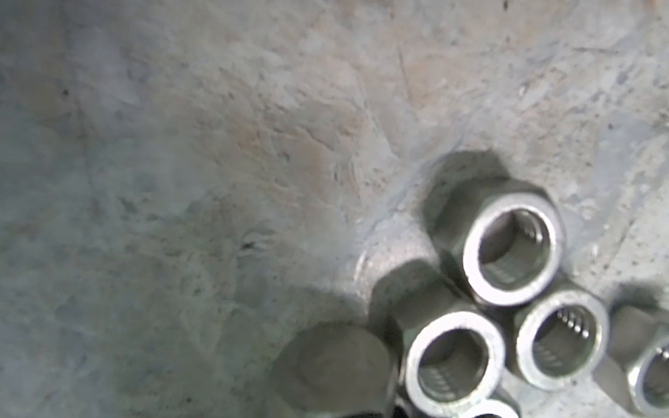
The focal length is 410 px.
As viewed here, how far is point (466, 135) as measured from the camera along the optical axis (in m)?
0.091

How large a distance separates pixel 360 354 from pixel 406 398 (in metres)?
0.016

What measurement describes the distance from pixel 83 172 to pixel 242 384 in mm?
53

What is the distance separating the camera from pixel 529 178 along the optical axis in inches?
3.78

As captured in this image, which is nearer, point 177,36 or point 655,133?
point 177,36

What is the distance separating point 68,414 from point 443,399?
0.079 metres

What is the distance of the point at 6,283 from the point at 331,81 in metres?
0.072

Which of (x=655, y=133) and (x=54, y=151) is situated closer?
(x=54, y=151)

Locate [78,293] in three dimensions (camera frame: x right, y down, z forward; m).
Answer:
(-0.050, 0.015, 0.083)

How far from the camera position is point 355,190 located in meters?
0.089

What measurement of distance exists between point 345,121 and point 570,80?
53mm

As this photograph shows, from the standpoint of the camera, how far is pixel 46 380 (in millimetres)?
86

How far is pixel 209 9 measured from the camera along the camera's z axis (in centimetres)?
7.5

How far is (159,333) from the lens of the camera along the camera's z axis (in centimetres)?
8.8

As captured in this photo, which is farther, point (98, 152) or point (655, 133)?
point (655, 133)

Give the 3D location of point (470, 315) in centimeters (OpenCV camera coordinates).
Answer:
(2.8, 2.1, 8.7)

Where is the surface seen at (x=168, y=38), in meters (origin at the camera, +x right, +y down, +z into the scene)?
(-0.031, -0.030, 0.075)

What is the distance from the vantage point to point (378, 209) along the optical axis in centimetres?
9.1

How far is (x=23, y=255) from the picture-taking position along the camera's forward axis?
80 millimetres

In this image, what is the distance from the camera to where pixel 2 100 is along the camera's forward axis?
0.073 meters
